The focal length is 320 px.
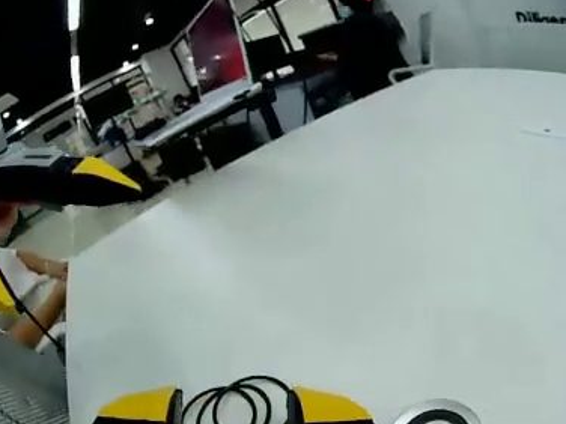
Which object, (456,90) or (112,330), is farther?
(456,90)

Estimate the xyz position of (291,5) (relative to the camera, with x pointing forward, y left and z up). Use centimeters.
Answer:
(349.5, -20.7, 266.0)

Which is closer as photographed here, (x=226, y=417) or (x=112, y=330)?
(x=226, y=417)

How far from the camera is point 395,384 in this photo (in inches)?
5.37

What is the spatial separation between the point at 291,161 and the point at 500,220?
1.074 ft

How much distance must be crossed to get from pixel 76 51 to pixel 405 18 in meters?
4.06

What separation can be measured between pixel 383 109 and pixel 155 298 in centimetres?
56.3

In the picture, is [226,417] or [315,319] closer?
[226,417]

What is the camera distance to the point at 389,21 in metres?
2.01

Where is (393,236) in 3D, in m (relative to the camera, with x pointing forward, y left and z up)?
(0.243, -0.089, -0.019)

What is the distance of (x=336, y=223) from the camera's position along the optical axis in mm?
288

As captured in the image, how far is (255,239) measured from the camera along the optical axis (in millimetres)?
308

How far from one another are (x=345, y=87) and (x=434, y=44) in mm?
738

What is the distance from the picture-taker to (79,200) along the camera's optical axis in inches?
6.53

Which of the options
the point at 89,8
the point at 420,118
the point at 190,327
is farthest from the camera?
the point at 89,8

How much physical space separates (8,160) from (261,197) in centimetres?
28.7

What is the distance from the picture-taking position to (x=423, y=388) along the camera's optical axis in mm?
128

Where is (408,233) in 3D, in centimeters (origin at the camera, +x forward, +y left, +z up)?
(24.1, -10.1, -1.6)

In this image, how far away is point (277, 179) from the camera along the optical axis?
1.416 feet

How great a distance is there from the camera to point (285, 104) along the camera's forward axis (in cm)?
190.9

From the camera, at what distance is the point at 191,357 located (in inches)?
7.49

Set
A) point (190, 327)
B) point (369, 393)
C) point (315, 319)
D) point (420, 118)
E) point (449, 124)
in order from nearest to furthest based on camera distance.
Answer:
point (369, 393) < point (315, 319) < point (190, 327) < point (449, 124) < point (420, 118)

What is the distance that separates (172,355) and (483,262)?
225 mm
